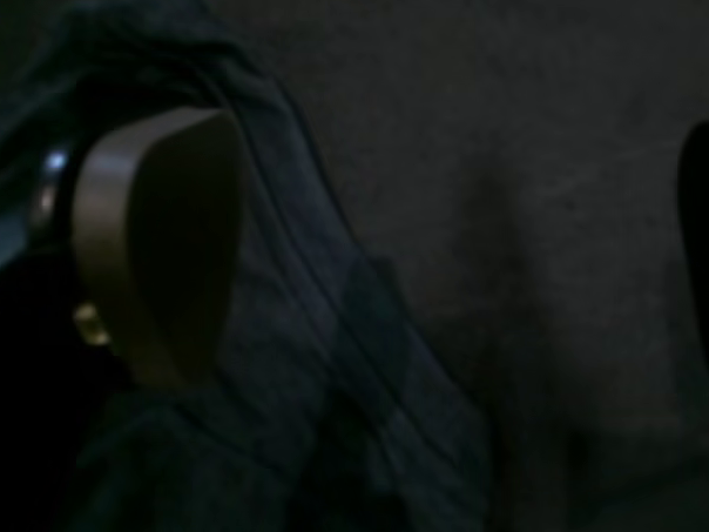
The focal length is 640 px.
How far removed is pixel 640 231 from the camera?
0.179 metres

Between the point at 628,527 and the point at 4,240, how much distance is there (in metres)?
0.171

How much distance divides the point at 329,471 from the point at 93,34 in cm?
14.4

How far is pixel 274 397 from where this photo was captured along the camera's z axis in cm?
19.7

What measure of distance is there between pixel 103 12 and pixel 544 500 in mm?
195

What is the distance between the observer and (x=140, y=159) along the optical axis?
76mm

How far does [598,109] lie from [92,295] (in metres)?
0.155

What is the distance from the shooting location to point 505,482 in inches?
7.23

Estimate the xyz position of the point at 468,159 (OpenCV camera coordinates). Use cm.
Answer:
(3.5, -3.2, 18.9)

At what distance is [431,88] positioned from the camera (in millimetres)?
192

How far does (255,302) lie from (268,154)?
0.045m

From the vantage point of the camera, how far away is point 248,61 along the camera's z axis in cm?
20.4

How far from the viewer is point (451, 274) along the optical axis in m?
0.189

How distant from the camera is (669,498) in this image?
17.5 centimetres

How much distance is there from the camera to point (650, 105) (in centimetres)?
17.9

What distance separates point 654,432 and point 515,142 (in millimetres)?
93

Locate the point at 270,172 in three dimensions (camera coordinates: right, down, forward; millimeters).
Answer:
(-24, -29, 200)

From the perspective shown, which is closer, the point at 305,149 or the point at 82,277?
the point at 82,277

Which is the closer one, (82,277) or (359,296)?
(82,277)

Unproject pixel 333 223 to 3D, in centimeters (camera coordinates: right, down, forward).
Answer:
(-0.5, -1.3, 19.6)
